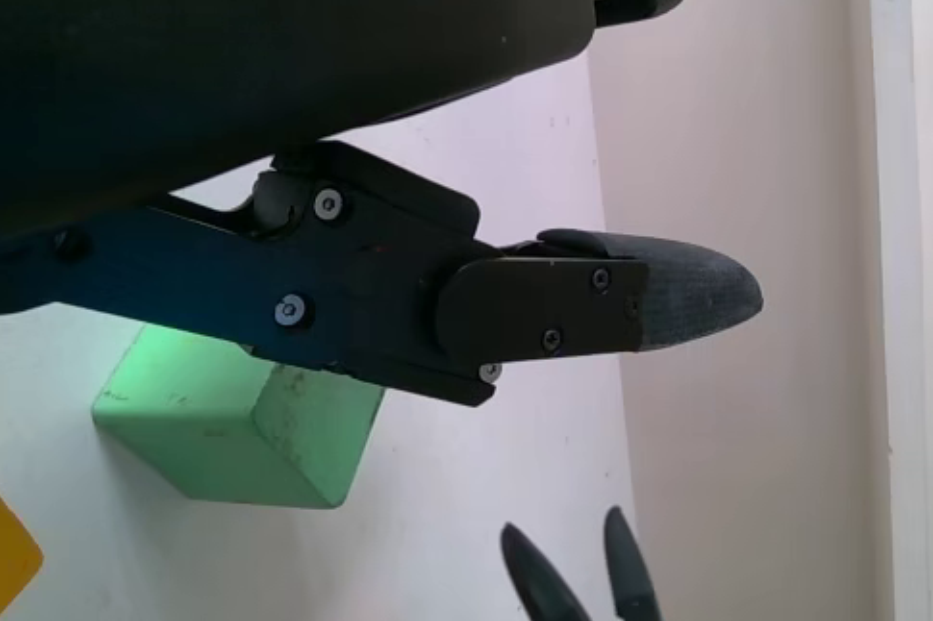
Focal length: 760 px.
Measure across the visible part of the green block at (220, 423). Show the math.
True span ≈ 6.1 cm
Opposite edges: (101, 389), (358, 463)
Span in pixels = √((358 − 101)² + (463 − 389)²) = 267 px
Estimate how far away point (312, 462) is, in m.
0.166
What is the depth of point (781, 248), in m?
0.569
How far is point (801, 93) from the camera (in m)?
0.542
